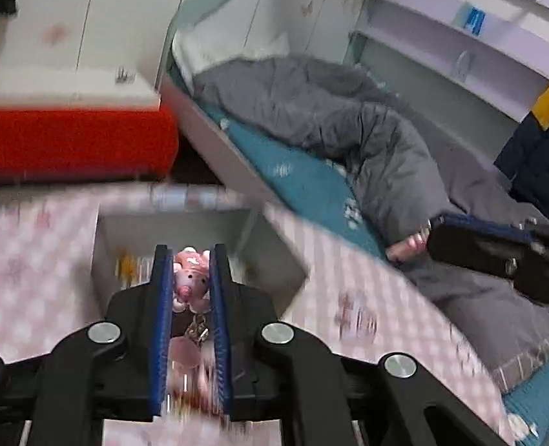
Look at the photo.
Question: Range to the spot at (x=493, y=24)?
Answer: 1539 mm.

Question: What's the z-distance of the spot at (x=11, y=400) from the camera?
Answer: 61 mm.

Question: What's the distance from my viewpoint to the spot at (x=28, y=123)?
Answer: 1098 mm.

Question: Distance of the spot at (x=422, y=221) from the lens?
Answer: 911 mm.

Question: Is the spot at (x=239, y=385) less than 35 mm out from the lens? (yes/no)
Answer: No.

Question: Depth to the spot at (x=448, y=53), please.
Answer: 1739 mm.

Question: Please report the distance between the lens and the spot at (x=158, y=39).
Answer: 1525 mm.

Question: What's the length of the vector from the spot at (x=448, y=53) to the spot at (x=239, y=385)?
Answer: 2070 mm.

